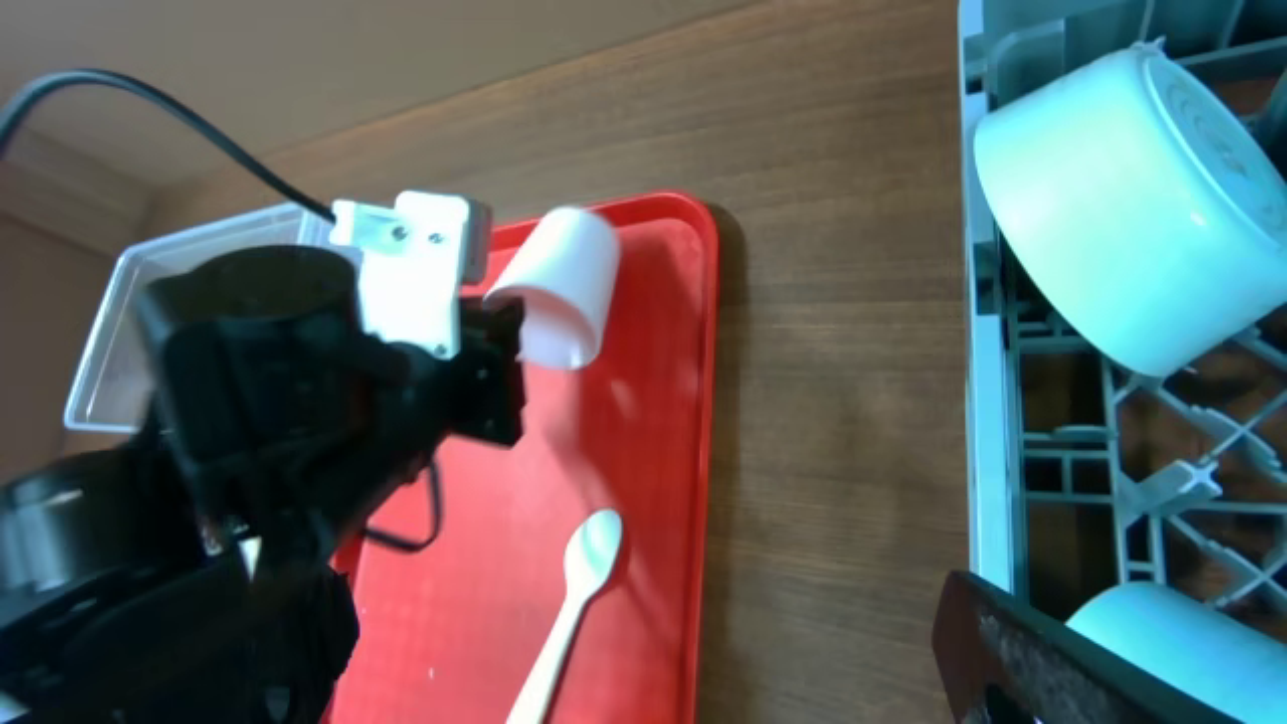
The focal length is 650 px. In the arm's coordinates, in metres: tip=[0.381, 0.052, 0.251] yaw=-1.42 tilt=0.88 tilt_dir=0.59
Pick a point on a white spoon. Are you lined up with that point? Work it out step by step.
White spoon: pixel (596, 539)
Where the gripper would land if it went straight down: (884, 595)
Gap right in the picture ≈ -0.159 m
Gap up in the picture ≈ 0.030 m
Picture right, in the arm's axes = (cos(yaw), sin(yaw)) = (cos(-1.42), sin(-1.42)) = (0.150, -0.989)
Picture up, in the arm's axes = (-sin(yaw), cos(yaw)) = (0.989, 0.150)
Move = gap right × picture right + gap up × picture up = -0.159 × (0.150, -0.989) + 0.030 × (0.989, 0.150) = (0.006, 0.162) m
New position = tip + move = (0.381, 0.052) + (0.006, 0.162) = (0.387, 0.214) m
Length of the move = √(0.006² + 0.162²) = 0.162 m
Lined up (within 0.02 m)? 0.162 ≥ 0.02, so no
